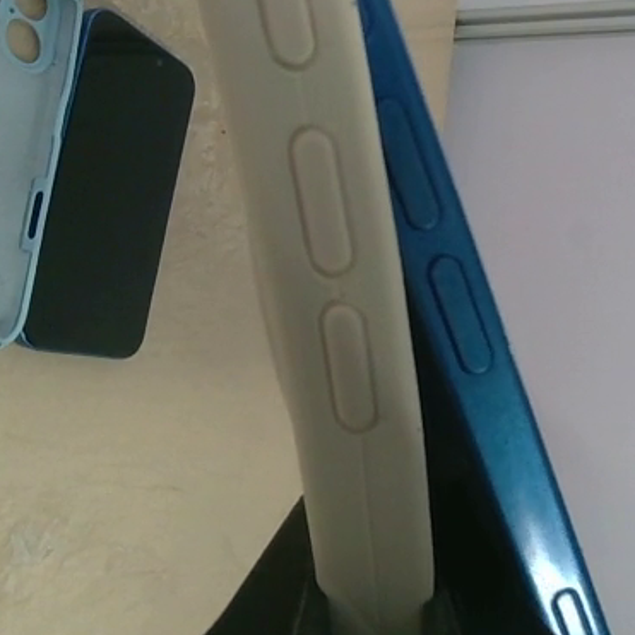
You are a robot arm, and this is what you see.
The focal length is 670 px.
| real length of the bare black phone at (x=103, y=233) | 14.5 centimeters |
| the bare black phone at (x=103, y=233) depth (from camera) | 29.1 centimeters |
